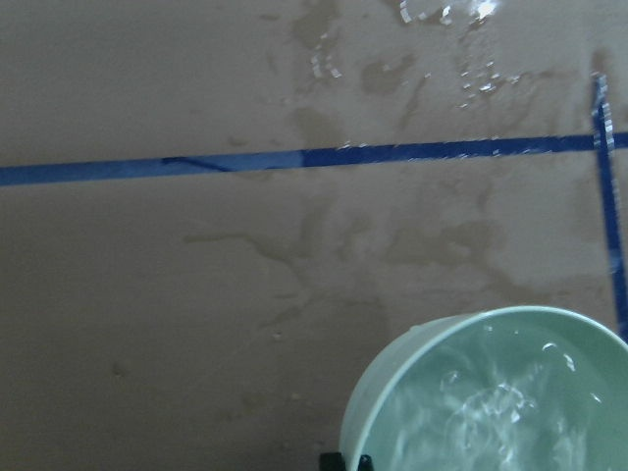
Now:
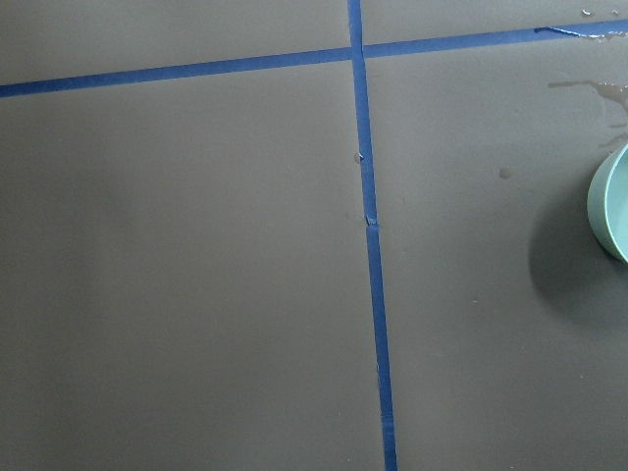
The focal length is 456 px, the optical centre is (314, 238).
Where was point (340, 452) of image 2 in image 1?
out of view
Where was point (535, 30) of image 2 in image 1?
[163, 161]
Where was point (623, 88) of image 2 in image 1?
[290, 244]
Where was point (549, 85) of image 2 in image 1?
[184, 240]
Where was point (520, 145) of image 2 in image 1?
[143, 327]
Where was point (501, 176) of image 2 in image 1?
[113, 371]
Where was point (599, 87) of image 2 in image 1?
[256, 243]
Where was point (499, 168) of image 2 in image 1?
[112, 361]
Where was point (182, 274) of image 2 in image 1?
out of view
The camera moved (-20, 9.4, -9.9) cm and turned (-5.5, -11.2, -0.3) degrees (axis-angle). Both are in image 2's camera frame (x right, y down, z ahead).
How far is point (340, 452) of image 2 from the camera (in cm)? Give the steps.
Same point in image 1: out of view, so can't triangulate
Estimated depth: about 37.2 cm
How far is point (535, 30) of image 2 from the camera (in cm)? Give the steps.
Same point in image 1: (163, 161)
Lens distortion: small
With the camera's turn undone = (163, 161) rotated by (5.5, 11.2, 0.3) degrees = (256, 119)
Shift in x = 256 - 535 = -279 px
Pixels from centre = 256 - 314 = -58 px
Depth = (focal length * move right - pixels from centre * move ahead) / shift = (456 * (-20) - (-58) * (-9.9)) / (-279) = (-9120 - 574.2) / (-279) = -9694.2 / (-279) = 34.7 cm
